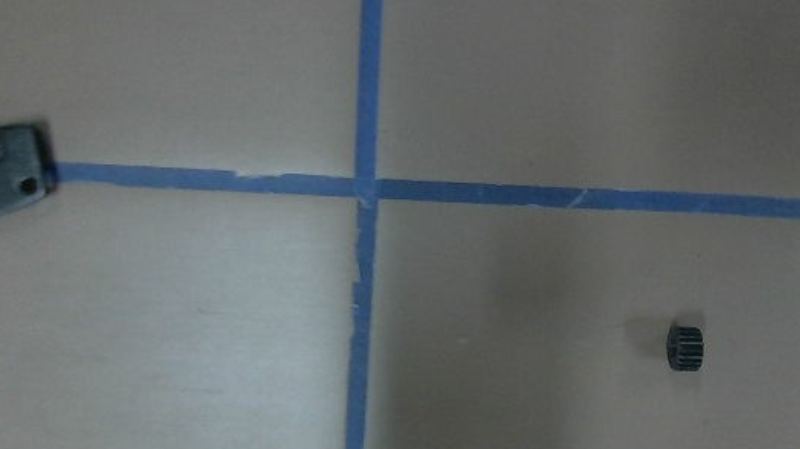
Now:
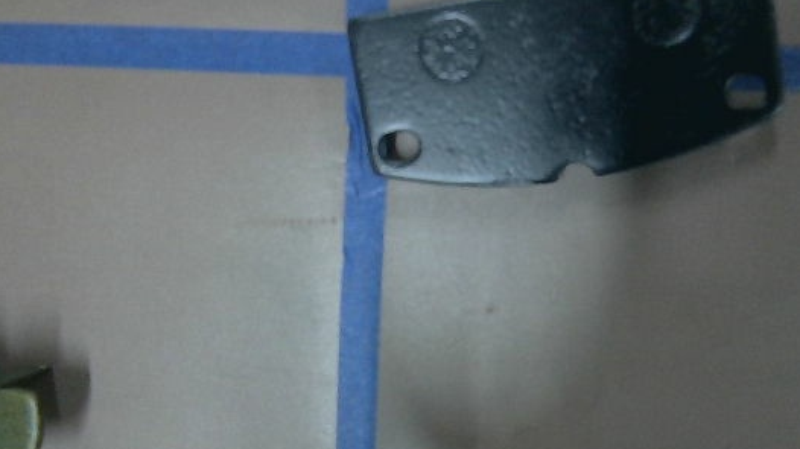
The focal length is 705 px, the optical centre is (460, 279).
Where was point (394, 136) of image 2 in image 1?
out of view
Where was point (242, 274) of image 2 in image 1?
out of view
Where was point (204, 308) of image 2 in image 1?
out of view
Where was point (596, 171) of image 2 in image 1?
out of view
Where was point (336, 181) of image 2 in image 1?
out of view
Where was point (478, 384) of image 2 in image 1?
out of view
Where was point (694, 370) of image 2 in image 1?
[34, 313]
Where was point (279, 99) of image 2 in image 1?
out of view
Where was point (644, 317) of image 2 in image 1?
[8, 288]
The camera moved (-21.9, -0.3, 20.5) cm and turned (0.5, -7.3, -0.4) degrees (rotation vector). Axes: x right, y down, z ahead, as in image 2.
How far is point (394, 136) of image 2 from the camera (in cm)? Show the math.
In image 1: out of view, so can't triangulate
Depth ≈ 16.1 cm
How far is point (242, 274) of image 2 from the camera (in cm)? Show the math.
In image 1: out of view, so can't triangulate
Depth ≈ 17.4 cm
